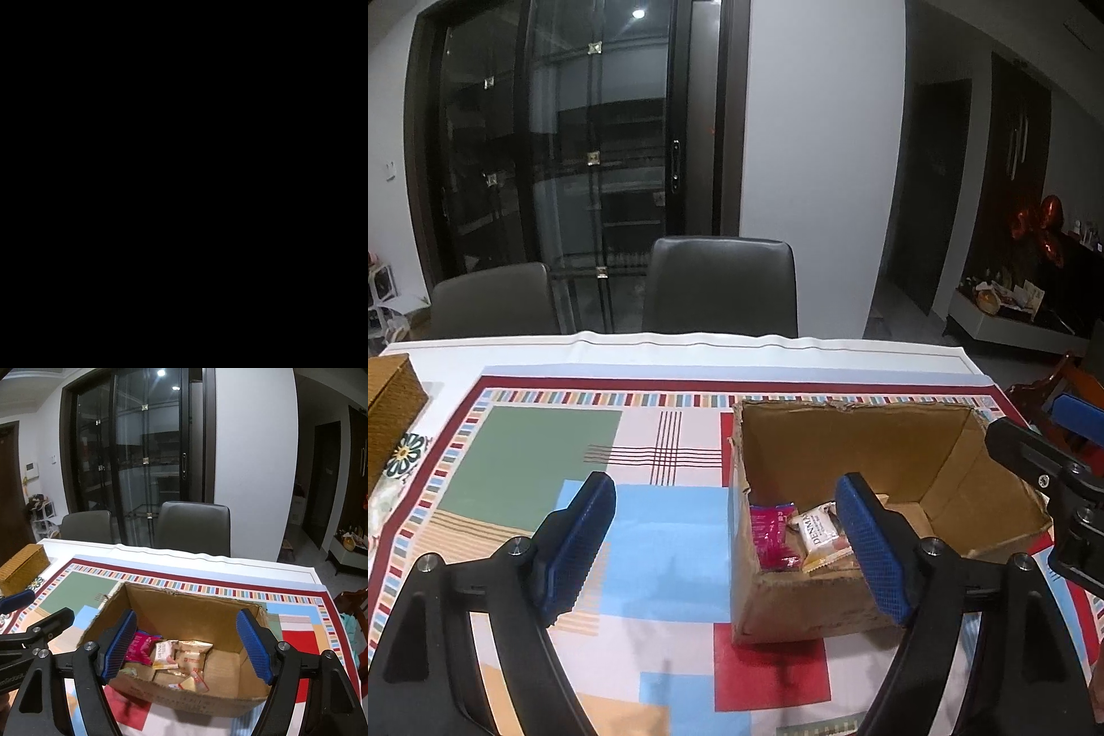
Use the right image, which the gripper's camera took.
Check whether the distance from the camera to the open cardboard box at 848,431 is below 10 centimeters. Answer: No.
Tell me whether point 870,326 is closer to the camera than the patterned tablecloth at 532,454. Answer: No.
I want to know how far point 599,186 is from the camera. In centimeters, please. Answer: About 119.3 centimeters.
